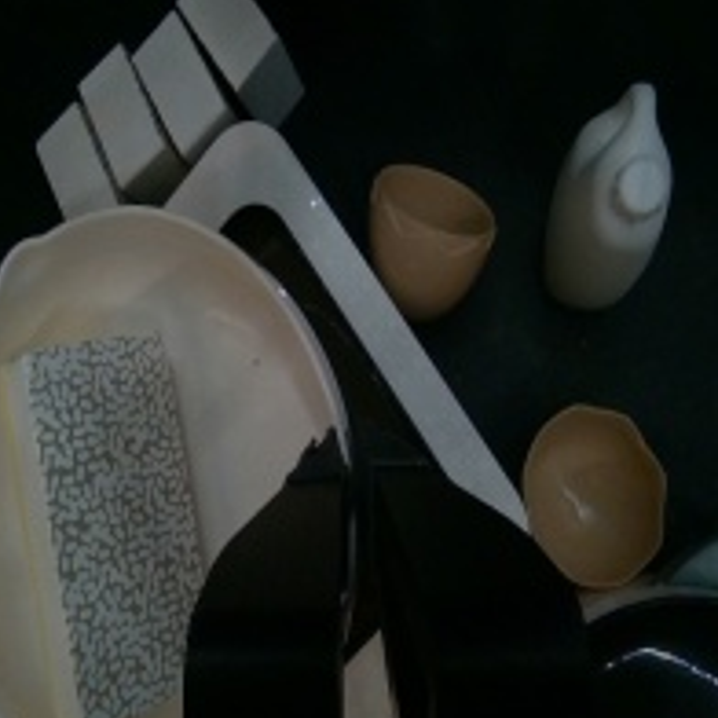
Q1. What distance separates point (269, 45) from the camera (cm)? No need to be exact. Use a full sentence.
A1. Measured from the camera, point (269, 45) is 24 cm away.

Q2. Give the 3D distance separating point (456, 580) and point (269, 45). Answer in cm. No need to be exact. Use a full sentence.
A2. The distance from point (456, 580) to point (269, 45) is 21 cm.

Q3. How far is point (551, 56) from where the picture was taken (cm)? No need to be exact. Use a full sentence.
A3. As far as I can tell, point (551, 56) is 26 cm from the camera.

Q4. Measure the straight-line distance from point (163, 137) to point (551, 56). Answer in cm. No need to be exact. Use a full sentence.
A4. The distance from point (163, 137) to point (551, 56) is 17 cm.

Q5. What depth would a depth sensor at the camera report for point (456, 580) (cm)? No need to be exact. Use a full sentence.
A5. Looking through the camera, point (456, 580) is about 8 cm away.

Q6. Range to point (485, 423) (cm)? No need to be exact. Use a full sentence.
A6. The depth of point (485, 423) is 24 cm.

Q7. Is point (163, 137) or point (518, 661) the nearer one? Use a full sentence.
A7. The nearer to the camera, of point (163, 137) and point (518, 661), is point (518, 661).

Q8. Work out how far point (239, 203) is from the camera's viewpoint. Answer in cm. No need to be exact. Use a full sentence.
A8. The estimated depth of point (239, 203) from the camera is 24 cm.

